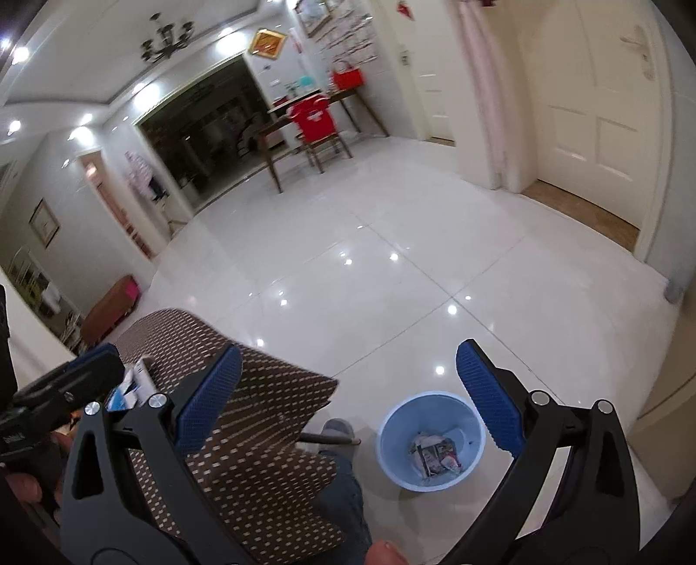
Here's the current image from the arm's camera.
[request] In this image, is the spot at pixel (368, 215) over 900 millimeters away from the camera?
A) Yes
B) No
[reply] A
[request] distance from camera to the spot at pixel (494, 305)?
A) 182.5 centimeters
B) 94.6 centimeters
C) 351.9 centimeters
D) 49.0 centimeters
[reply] B
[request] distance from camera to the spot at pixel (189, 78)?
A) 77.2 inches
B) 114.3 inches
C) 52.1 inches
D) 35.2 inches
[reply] B
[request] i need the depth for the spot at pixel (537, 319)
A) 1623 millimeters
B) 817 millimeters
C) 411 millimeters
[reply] B
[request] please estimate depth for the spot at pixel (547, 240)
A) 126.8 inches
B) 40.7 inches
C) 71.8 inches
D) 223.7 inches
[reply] B
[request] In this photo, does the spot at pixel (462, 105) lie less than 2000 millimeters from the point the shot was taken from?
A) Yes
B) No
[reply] A
